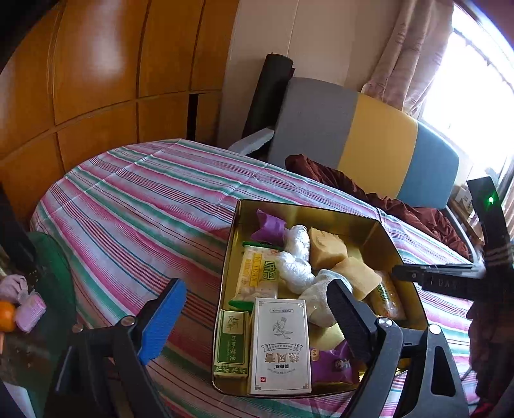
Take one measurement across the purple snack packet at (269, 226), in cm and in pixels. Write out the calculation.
Actual span ≈ 4.3 cm
Opposite edges: (266, 242), (272, 216)
Span in the image = √((272 − 266)² + (242 − 216)²) = 27 px
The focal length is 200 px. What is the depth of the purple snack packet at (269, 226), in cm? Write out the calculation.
Depth = focal length × actual span ÷ span in the image = 200 × 4.3 ÷ 27 = 31.9 cm
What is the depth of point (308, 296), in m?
0.21
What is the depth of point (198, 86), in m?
0.91
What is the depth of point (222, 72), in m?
1.03
